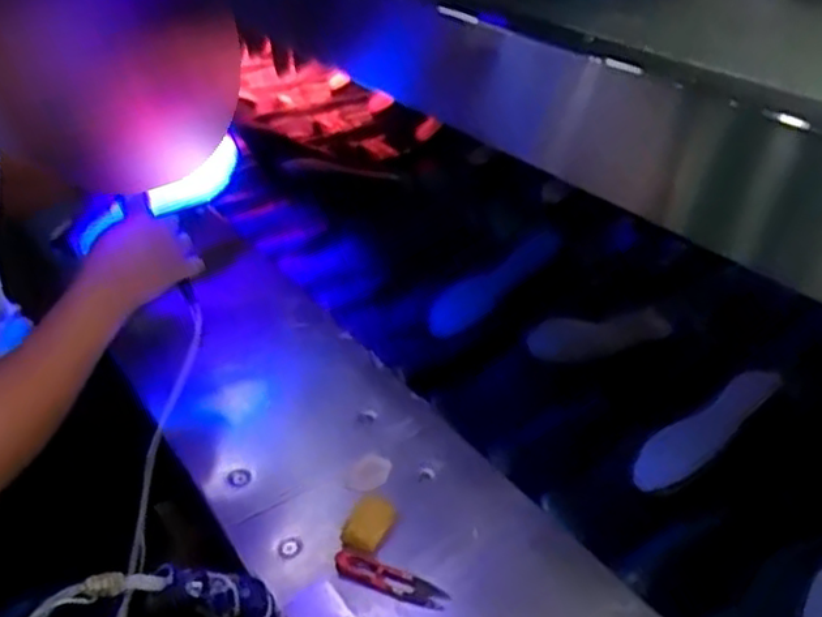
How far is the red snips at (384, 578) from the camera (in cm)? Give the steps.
Edges: (334, 557), (444, 602)
Physical span ≈ 9.7 cm
Span in pixels = sqrt((444 - 334)^2 + (602 - 557)^2) = 119 px
Focal length ≈ 860 px
Depth = focal length * physical span / span in pixels = 860 * 9.7 / 119 = 70.1 cm
